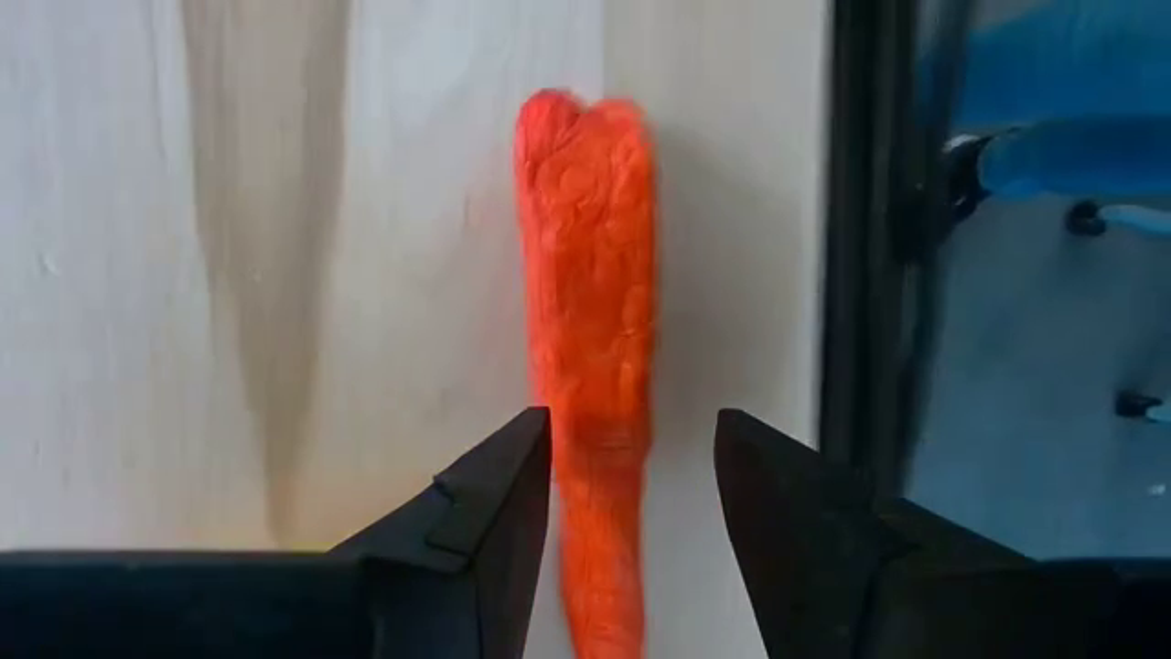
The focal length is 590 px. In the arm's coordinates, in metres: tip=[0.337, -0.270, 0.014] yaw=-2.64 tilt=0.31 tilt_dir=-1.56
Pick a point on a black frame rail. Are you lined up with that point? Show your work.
Black frame rail: at (860, 275)
Where the gripper would land: (633, 427)
Error right in the image ≈ 0.055 m
Error up in the image ≈ 0.030 m
Image right, in the arm's axes = (cos(yaw), sin(yaw)) = (cos(-2.64), sin(-2.64)) = (-0.877, -0.481)
Image up, in the arm's axes = (-sin(yaw), cos(yaw)) = (0.481, -0.877)
Move = error right × image right + error up × image up = 0.055 × (-0.877, -0.481) + 0.030 × (0.481, -0.877) = (-0.034, -0.053) m
New position = tip + move = (0.337, -0.270) + (-0.034, -0.053) = (0.303, -0.323) m
Length of the move = √((-0.034)² + (-0.053)²) = 0.063 m
Lined up (within 0.02 m)? 0.063 ≥ 0.02, so no
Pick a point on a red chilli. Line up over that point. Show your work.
Red chilli: at (590, 348)
Where the gripper would land: (633, 427)
Error right in the image ≈ -0.010 m
Error up in the image ≈ 0.016 m
Image right, in the arm's axes = (cos(yaw), sin(yaw)) = (cos(-2.64), sin(-2.64)) = (-0.877, -0.481)
Image up, in the arm's axes = (-sin(yaw), cos(yaw)) = (0.481, -0.877)
Move = error right × image right + error up × image up = -0.010 × (-0.877, -0.481) + 0.016 × (0.481, -0.877) = (0.016, -0.009) m
New position = tip + move = (0.337, -0.270) + (0.016, -0.009) = (0.353, -0.279) m
Length of the move = √(0.016² + (-0.009)²) = 0.018 m
Lined up already (within 0.02 m)? 0.018 < 0.02, so yes
